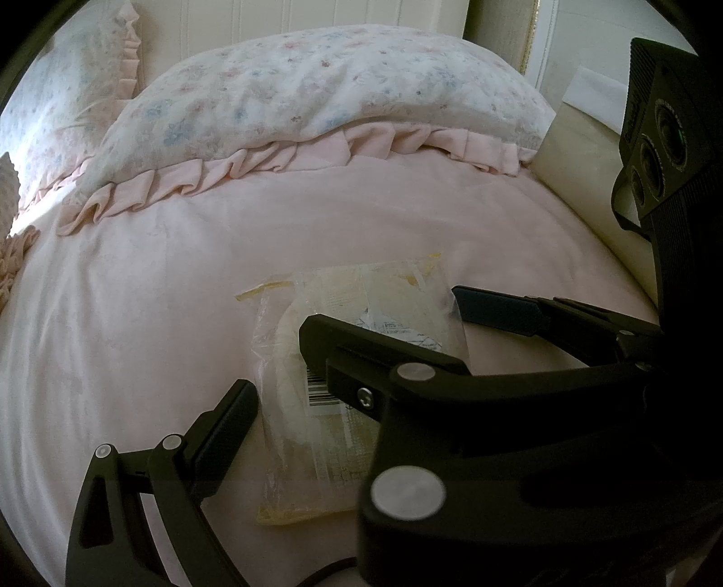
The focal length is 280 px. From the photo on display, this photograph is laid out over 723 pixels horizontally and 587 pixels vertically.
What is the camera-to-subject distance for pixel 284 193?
186 mm

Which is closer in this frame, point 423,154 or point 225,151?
point 225,151

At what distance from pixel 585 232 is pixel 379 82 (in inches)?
9.93

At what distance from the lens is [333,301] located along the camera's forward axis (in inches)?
3.75

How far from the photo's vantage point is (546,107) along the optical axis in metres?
0.239

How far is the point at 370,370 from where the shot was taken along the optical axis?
0.063m

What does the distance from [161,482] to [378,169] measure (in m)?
0.246

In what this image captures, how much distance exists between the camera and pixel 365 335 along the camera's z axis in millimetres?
68

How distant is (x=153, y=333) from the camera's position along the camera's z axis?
103 mm

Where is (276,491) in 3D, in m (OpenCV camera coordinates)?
(-0.030, 0.064, 0.075)

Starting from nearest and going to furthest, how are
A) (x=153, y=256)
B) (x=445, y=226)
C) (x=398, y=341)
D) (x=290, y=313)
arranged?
(x=398, y=341) → (x=290, y=313) → (x=153, y=256) → (x=445, y=226)

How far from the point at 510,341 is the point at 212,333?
144mm

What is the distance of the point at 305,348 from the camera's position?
8.4 centimetres

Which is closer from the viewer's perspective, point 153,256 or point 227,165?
point 153,256

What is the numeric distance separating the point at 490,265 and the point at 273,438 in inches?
5.93

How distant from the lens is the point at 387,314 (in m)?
0.093

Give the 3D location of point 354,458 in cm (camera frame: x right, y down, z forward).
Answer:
(-0.3, 4.9, 7.7)

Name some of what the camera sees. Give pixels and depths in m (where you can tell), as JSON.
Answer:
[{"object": "floral pillow", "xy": [316, 90], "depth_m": 0.193}, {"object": "clear plastic bag", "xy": [316, 407]}, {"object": "pink bedspread", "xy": [135, 316], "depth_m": 0.106}]
